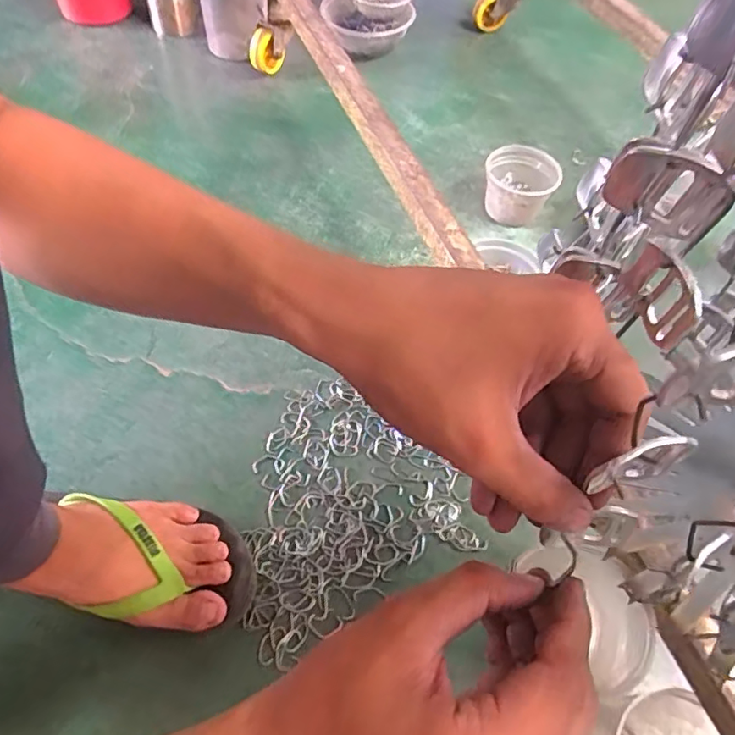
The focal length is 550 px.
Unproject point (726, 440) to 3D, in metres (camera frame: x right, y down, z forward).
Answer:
(0.203, 0.042, 0.315)

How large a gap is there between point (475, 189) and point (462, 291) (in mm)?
737

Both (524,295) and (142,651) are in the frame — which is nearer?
(524,295)

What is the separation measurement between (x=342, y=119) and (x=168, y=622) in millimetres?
759

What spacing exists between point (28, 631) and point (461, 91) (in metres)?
1.000

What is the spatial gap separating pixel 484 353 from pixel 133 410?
0.518 metres

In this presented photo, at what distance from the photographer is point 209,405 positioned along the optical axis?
61.6 centimetres

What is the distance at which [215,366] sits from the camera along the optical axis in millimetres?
641

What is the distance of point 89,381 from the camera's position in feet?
2.059

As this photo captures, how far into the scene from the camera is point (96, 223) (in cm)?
26.5

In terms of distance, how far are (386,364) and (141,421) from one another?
48.5 cm

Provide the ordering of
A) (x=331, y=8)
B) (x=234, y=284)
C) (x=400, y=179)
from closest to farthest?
(x=234, y=284) < (x=400, y=179) < (x=331, y=8)

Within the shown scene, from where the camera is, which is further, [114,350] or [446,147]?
[446,147]

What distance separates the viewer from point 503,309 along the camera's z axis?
197 millimetres

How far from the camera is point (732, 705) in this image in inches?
13.54

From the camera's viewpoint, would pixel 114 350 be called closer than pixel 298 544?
No

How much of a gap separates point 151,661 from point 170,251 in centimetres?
40.6

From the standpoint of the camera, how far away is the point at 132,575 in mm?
464

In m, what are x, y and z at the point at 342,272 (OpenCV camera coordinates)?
(-0.010, -0.038, 0.219)

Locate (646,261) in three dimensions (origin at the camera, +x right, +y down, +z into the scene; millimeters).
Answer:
(103, -39, 205)

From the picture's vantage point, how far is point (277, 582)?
0.520 meters

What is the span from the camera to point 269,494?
22.29 inches

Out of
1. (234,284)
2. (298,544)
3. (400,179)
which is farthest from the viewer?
(400,179)
